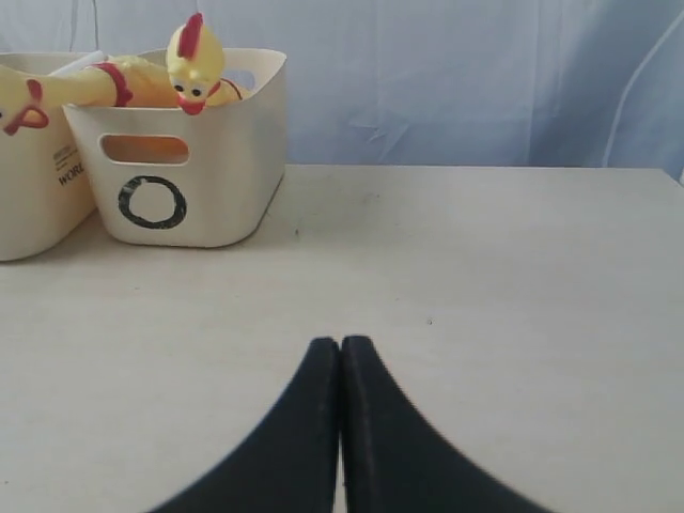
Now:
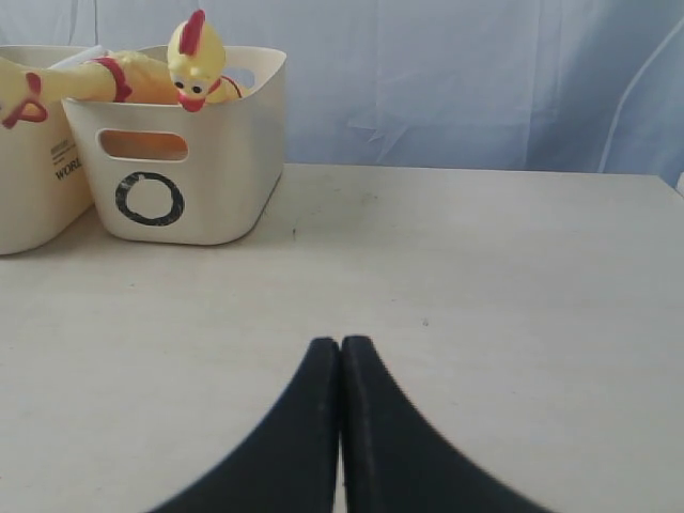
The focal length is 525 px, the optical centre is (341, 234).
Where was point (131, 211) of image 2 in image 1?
[135, 214]
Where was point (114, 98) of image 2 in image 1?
[115, 103]
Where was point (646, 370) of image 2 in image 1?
[651, 365]
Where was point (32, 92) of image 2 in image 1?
[33, 98]
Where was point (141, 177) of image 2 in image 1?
[143, 181]
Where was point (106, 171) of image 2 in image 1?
[108, 175]
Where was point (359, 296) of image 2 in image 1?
[362, 296]
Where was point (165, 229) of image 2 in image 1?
[168, 232]
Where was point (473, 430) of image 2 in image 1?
[479, 428]
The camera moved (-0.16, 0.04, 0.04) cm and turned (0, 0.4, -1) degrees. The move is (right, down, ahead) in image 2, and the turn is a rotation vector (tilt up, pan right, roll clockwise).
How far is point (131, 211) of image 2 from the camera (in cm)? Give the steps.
Match in image 1: (135, 214)
Lens distortion: small
Corrected for the turn = (135, 214) rotated by (0, -0.4, 1) degrees = (131, 210)
Shift in y = 210 − 211 = -1 px, too small to triangulate
Depth by eye ≈ 49.7 cm
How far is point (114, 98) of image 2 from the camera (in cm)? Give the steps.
Match in image 1: (115, 103)
Lens distortion: small
Corrected for the turn = (115, 103) rotated by (0, -0.4, 1) degrees = (113, 99)
Shift in x = 113 − 114 = -1 px, too small to triangulate
Depth by eye ≈ 45.4 cm
